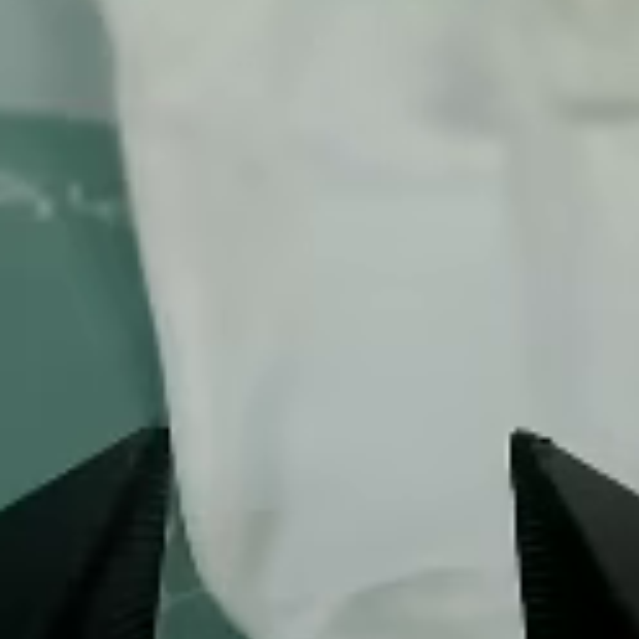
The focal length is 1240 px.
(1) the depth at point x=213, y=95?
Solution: 252 mm
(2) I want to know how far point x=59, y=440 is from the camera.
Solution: 291 mm
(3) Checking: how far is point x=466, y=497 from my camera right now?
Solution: 336 mm
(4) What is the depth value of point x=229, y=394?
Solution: 295 mm
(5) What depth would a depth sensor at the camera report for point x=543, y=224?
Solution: 292 mm
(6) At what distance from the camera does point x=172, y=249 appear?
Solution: 270 mm
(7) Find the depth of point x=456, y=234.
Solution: 287 mm
